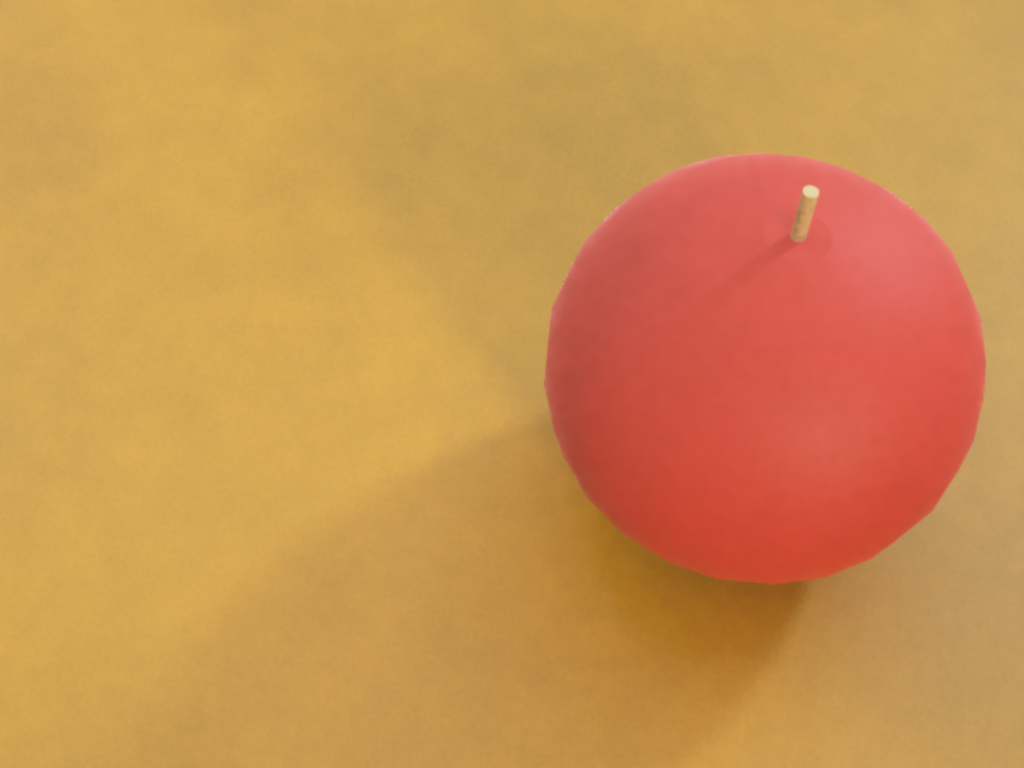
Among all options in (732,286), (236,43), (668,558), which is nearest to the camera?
(732,286)

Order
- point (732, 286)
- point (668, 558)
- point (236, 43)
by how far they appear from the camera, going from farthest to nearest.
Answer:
point (236, 43) → point (668, 558) → point (732, 286)

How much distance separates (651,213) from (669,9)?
143mm

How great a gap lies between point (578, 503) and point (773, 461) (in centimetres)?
6.5

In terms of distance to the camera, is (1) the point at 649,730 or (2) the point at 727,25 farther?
(2) the point at 727,25

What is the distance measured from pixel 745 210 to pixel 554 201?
0.098 meters

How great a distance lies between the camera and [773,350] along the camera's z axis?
227mm

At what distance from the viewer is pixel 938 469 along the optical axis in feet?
0.790

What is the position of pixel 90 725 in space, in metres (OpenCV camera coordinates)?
(-0.073, 0.059, 0.257)

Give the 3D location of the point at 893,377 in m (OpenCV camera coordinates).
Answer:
(0.059, -0.001, 0.229)

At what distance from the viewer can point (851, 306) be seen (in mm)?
229

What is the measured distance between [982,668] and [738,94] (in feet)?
0.494

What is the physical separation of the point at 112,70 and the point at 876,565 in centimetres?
20.8

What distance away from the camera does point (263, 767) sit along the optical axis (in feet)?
0.833

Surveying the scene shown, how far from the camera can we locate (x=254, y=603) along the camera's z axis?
0.891 ft

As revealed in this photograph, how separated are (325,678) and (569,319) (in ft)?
0.254

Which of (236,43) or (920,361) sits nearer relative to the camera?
(920,361)

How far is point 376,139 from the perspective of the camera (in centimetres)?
34.1

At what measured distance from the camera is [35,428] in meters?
0.292

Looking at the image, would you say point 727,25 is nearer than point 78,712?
No

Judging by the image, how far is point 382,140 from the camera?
34.1 cm

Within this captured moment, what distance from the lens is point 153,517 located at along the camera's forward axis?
281mm

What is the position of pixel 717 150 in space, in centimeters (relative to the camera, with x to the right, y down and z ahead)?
(4.7, -5.4, 34.3)
